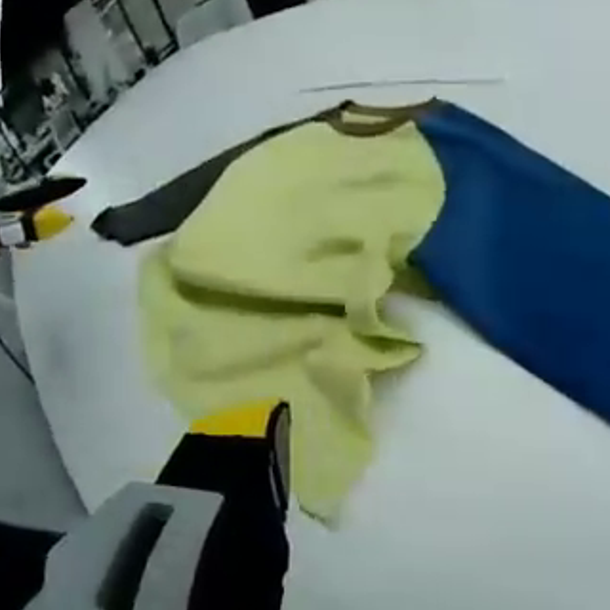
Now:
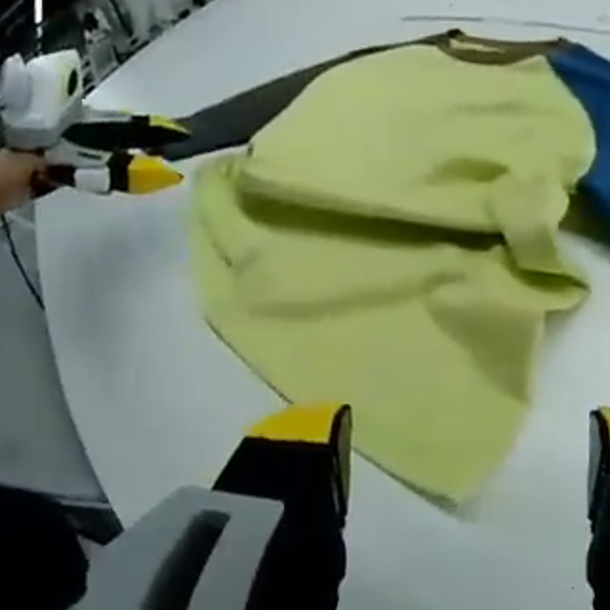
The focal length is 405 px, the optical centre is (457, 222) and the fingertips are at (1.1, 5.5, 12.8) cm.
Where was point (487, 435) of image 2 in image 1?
[343, 466]
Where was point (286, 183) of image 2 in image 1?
[199, 272]
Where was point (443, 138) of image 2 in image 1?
[320, 216]
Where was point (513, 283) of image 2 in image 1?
[356, 346]
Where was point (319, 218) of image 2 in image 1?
[229, 297]
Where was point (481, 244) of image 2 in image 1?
[339, 313]
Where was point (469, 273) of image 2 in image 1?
[325, 339]
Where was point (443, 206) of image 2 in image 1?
[309, 283]
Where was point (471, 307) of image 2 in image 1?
[329, 367]
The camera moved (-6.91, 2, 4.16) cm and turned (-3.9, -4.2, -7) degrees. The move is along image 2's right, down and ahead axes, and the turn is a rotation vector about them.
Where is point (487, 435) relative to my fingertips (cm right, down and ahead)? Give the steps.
Same point in image 1: (343, 466)
Lens distortion: too large to triangulate
Estimated depth: about 13.9 cm
Right of the camera: about 1.1 cm
Down from the camera: about 8.1 cm
Offset = (right, down, depth) - fingertips = (1.1, 8.1, 13.9) - (1.1, 5.5, 12.8) = (0.0, 2.6, 1.1) cm
If I closed now, would that point be between the fingertips? no
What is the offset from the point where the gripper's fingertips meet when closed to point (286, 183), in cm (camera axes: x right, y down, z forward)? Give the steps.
Same point in image 1: (199, 272)
Lens distortion: too large to triangulate
Estimated depth: about 24.9 cm
Right of the camera: about -11.2 cm
Down from the camera: about -2.5 cm
Offset = (right, down, depth) - fingertips = (-11.2, -2.5, 24.9) - (1.1, 5.5, 12.8) = (-12.3, -8.0, 12.1) cm
If I closed now, would that point be between the fingertips? no
